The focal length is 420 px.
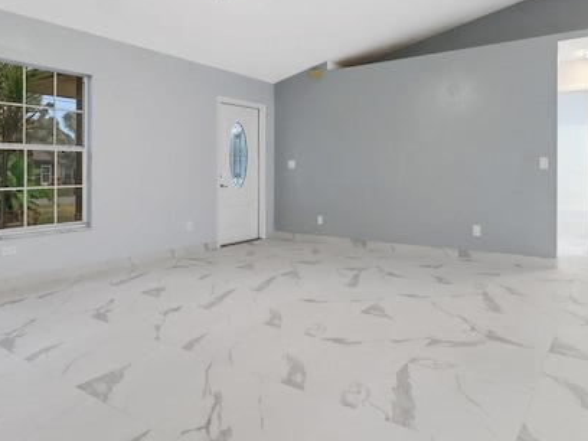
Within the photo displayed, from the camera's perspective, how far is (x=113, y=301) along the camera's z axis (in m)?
3.56

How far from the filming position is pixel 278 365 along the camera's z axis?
2414mm

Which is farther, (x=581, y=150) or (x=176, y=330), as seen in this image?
(x=581, y=150)

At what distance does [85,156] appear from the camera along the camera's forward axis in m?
4.51

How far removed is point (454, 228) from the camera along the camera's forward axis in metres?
5.49

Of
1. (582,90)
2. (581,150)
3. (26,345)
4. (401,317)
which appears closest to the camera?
(26,345)

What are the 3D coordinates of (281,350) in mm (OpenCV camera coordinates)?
(-77, 788, 2606)

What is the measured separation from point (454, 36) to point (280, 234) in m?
3.97

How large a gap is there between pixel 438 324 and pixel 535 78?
136 inches

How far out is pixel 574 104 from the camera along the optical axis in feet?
26.0

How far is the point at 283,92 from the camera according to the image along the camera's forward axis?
675 cm

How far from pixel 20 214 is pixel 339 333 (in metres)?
3.40

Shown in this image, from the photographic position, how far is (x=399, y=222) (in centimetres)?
588

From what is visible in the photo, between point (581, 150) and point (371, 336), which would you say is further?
point (581, 150)

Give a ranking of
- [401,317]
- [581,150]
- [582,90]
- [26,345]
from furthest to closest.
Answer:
[581,150]
[582,90]
[401,317]
[26,345]

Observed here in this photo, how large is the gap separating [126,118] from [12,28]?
1346 mm

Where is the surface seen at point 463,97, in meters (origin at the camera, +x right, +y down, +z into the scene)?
(2.16, -1.58, 5.27)

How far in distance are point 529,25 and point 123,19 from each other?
4997 millimetres

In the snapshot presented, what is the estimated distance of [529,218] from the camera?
4976 mm

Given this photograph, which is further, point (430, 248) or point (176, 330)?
point (430, 248)

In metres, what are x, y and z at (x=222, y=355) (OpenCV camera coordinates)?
(-0.43, 0.79, 2.54)

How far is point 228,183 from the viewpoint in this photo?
6.24 m

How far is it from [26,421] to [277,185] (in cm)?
538
